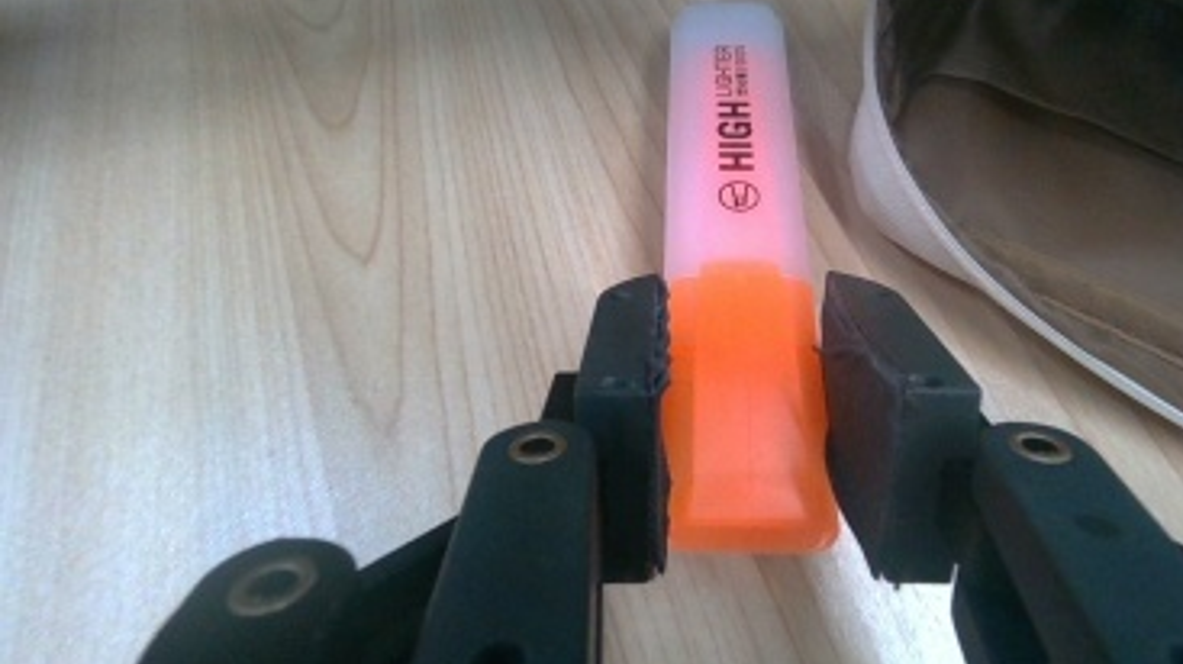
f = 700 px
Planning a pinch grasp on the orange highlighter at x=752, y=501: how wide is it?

Around 0.7 in, I'd say.

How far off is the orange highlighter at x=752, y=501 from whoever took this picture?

Its depth is about 3.2 in.

